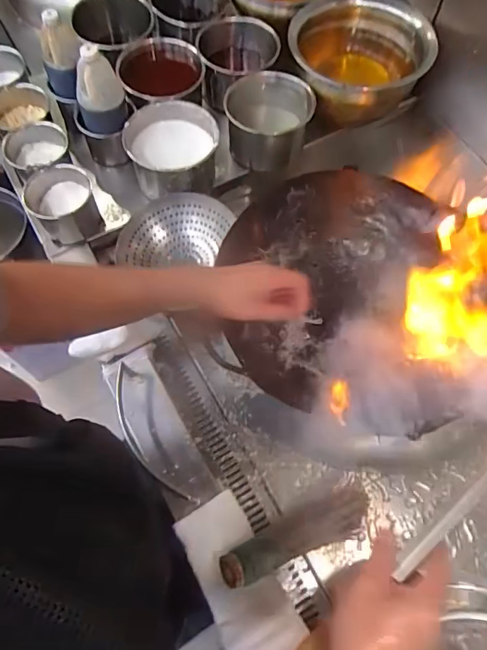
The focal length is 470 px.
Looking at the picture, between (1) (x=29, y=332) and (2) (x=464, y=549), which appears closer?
(1) (x=29, y=332)

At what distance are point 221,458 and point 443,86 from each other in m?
0.977

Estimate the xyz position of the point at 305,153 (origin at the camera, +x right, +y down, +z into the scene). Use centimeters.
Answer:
(17.2, -47.2, 128.9)

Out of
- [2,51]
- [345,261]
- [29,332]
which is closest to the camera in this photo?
[29,332]

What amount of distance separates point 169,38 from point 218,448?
877 mm

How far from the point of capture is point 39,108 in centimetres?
103.5

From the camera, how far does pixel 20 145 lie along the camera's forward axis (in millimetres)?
968

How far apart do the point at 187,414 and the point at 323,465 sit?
25.5cm

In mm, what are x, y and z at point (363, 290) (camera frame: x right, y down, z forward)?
(217, -63, 846)

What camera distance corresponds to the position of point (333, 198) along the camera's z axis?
83.7 cm

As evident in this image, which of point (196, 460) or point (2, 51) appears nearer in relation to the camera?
point (196, 460)

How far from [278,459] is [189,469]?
163mm

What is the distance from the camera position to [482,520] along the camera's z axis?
0.769m

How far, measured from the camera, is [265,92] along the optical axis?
1.002m

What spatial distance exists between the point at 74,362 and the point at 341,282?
490mm

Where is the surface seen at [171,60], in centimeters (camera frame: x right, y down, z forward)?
(-16.2, -59.9, 105.9)

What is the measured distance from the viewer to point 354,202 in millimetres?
838

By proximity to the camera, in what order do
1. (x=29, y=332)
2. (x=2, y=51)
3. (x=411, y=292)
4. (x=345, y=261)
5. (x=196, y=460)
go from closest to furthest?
(x=29, y=332) < (x=411, y=292) < (x=196, y=460) < (x=345, y=261) < (x=2, y=51)

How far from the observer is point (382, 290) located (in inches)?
32.76

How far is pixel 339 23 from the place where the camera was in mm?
1081

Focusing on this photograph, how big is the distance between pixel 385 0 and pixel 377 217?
0.549m

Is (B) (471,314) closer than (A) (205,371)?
Yes

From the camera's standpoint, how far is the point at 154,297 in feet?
1.767
